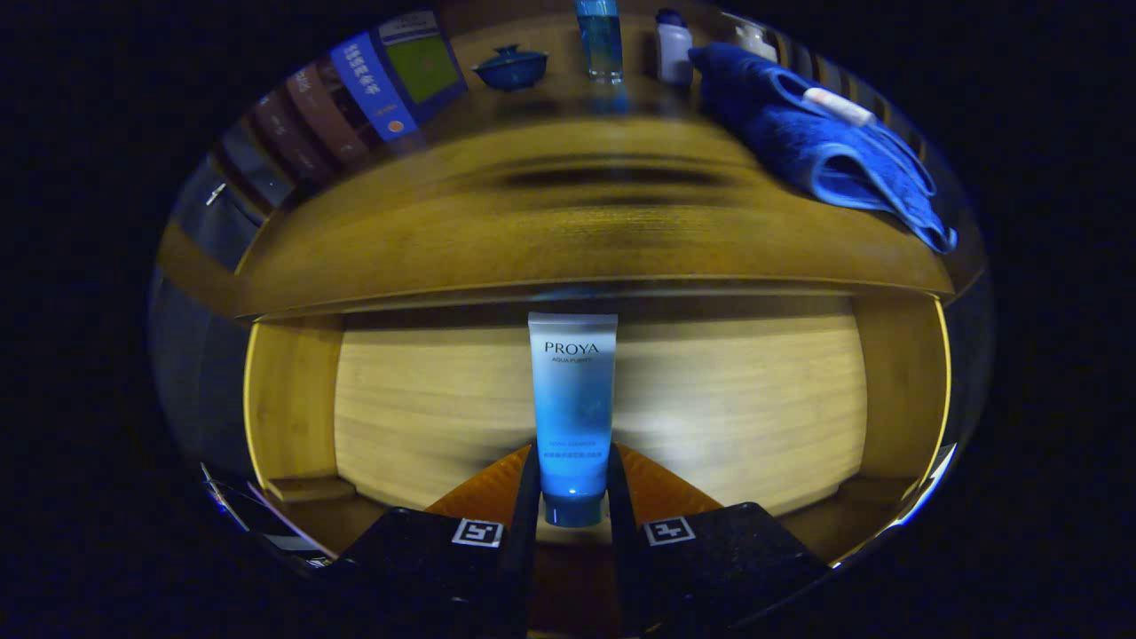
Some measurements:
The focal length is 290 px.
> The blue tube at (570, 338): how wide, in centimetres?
Looks like 3.0cm.
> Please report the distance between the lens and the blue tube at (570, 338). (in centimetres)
Looks like 10.6cm.
